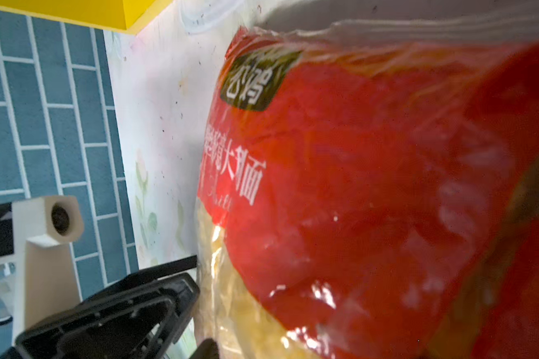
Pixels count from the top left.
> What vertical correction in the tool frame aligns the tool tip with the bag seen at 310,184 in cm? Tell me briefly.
5.3 cm up relative to the gripper axis.
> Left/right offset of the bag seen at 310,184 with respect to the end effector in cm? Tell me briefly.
0.5 cm right, more or less.
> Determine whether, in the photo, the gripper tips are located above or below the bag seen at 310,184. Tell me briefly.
The gripper tips appear below the bag seen at 310,184 in the photo.
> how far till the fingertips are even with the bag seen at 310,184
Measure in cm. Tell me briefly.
Approx. 0.9 cm.
